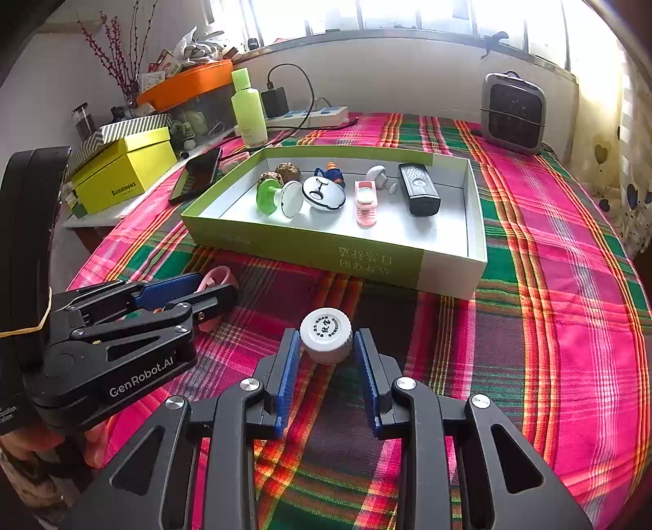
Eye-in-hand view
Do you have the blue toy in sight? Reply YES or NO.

YES

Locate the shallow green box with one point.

x=285, y=244

